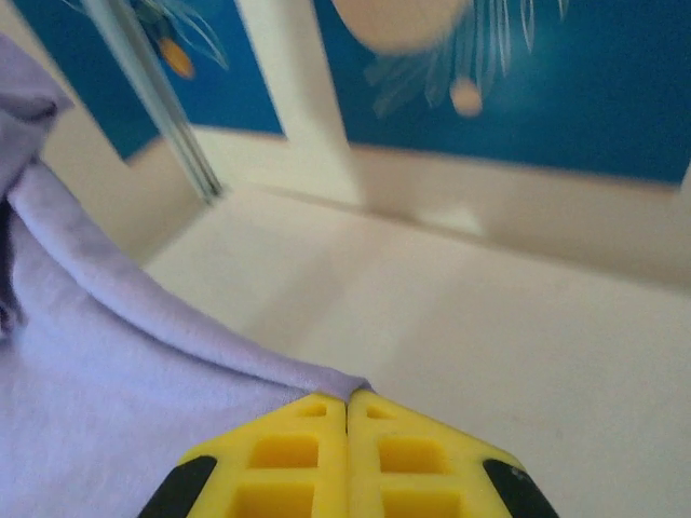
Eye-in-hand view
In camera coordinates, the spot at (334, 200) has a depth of 761 mm.
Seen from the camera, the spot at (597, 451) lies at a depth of 402 mm.
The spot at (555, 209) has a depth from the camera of 531 mm.
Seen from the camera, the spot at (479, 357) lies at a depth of 496 mm.
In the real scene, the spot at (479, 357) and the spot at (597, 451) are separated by 143 mm, point to point.
